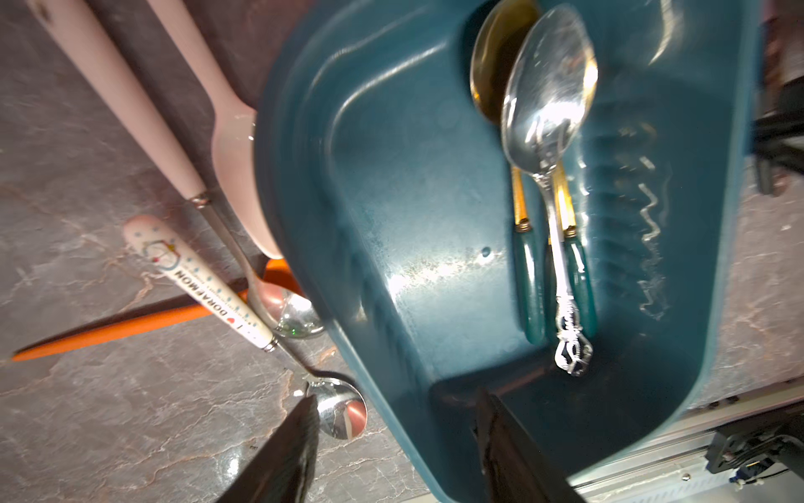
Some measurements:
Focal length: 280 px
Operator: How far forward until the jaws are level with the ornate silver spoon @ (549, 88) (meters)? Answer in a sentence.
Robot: The along-axis distance from the fingertips to the ornate silver spoon @ (549, 88) works out to 0.080 meters.
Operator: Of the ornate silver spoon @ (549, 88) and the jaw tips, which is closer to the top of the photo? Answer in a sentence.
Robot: The ornate silver spoon @ (549, 88) is nearer the top of the photo than the jaw tips.
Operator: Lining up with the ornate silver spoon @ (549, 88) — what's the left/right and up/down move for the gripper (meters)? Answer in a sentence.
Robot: In its own frame, the gripper should go toward the ornate silver spoon @ (549, 88) by 0.067 meters right and 0.091 meters up.
